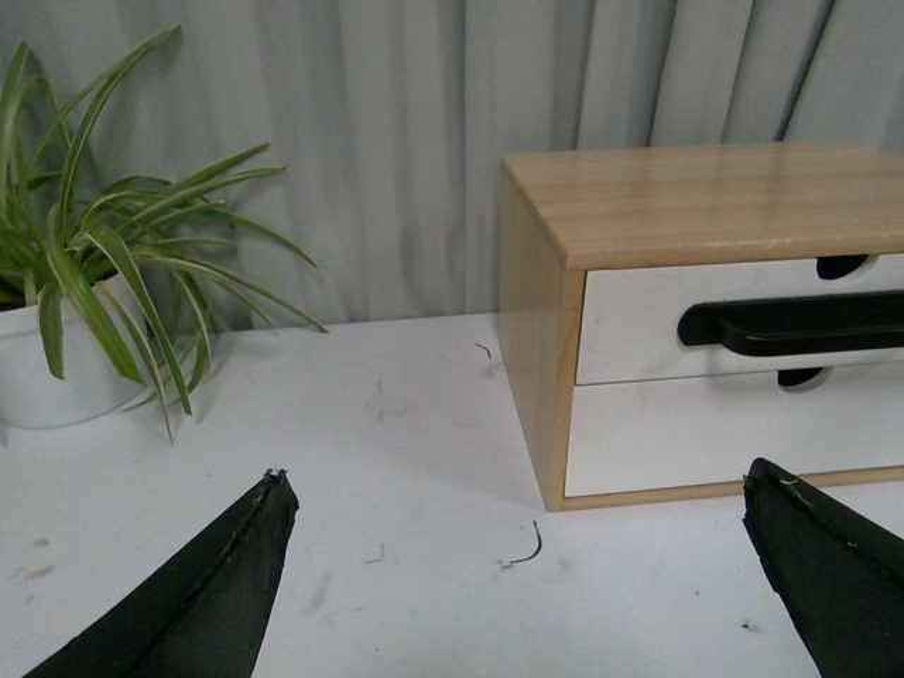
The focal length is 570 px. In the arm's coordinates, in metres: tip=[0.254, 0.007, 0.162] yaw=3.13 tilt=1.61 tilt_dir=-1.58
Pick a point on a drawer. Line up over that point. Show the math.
Drawer: at (637, 319)
Spot straight below the gripper: below the image
Offset right in the image ≈ 0.109 m
Offset up in the image ≈ 0.236 m
Image right, in the arm's axes = (cos(yaw), sin(yaw)) = (cos(3.13), sin(3.13)) = (-1.000, 0.012)
Image up, in the arm's axes = (-sin(yaw), cos(yaw)) = (-0.012, -1.000)
Move = offset right · image right + offset up · image up = 0.109 · (-1.000, 0.012) + 0.236 · (-0.012, -1.000) = (-0.112, -0.235) m
New position = tip + move = (0.254, 0.007) + (-0.112, -0.235) = (0.142, -0.228) m
Length of the move = √((-0.112)² + (-0.235)²) = 0.260 m
Already lined up (within 0.02 m)? 0.260 ≥ 0.02, so no
